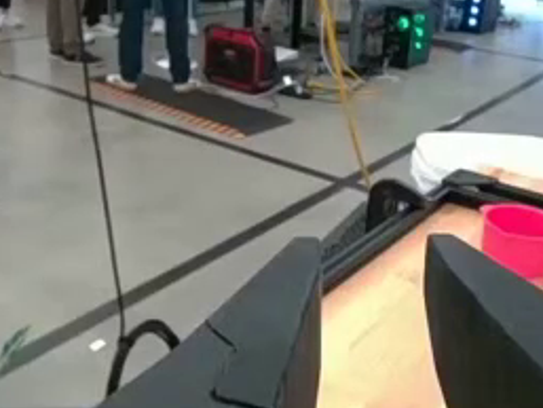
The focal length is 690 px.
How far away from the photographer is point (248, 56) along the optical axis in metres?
4.564

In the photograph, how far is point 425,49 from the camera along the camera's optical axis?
5444mm

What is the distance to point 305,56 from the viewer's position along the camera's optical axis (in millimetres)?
5220

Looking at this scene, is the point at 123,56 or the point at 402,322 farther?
the point at 123,56

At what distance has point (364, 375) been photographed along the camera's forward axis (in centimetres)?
57.6

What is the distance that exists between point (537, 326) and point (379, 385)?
51.5cm

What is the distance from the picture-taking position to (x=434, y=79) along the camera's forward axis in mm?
5148

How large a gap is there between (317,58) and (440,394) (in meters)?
4.850

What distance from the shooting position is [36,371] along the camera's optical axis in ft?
6.272

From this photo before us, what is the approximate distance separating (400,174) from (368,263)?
8.813ft

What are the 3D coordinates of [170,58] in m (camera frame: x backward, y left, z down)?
(-4.579, 0.671, -0.982)

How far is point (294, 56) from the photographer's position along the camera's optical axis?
16.071 ft

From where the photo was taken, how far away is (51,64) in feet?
16.420

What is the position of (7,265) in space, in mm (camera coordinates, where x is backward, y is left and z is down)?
(-2424, 896, 203)

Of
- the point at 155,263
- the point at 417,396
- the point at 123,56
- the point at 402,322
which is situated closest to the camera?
the point at 417,396

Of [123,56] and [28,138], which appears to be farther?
[123,56]

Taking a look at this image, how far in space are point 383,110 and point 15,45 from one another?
9.833ft

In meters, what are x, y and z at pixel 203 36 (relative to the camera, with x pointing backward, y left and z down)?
(-4.759, 0.466, -1.173)

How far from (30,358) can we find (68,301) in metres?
0.289

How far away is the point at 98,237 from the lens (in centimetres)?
263.1

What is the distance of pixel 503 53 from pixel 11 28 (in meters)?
4.248

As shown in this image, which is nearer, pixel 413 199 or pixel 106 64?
pixel 413 199

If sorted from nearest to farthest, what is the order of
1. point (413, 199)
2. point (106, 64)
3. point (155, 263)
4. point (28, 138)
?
point (413, 199) < point (155, 263) < point (28, 138) < point (106, 64)
